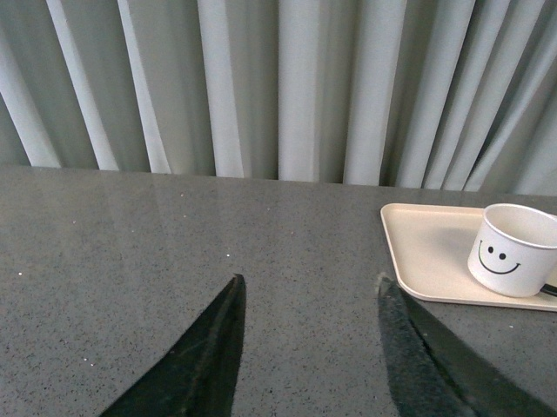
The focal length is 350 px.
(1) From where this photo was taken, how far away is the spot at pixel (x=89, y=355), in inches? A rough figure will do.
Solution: About 14 inches
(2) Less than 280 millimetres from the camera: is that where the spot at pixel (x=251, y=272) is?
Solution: No
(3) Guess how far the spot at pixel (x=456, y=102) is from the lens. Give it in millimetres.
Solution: About 570 millimetres
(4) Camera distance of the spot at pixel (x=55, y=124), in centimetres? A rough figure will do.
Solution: About 70 centimetres
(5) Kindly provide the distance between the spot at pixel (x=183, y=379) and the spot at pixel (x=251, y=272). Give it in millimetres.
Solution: About 400 millimetres
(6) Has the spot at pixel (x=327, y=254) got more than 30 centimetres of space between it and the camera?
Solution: Yes
